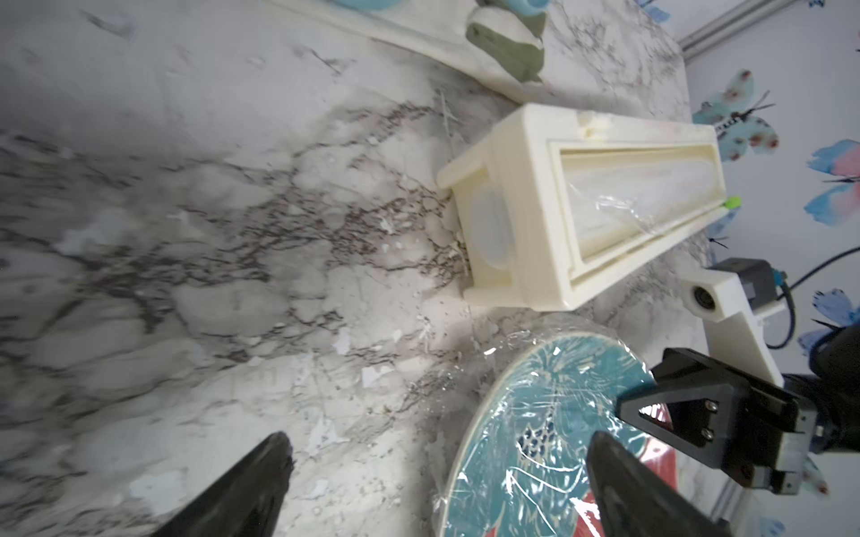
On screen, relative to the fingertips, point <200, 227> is higher.
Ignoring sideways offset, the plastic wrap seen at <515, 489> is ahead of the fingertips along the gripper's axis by 0.053 m.
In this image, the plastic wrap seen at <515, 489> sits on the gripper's right.
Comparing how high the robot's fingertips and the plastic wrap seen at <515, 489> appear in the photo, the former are higher.
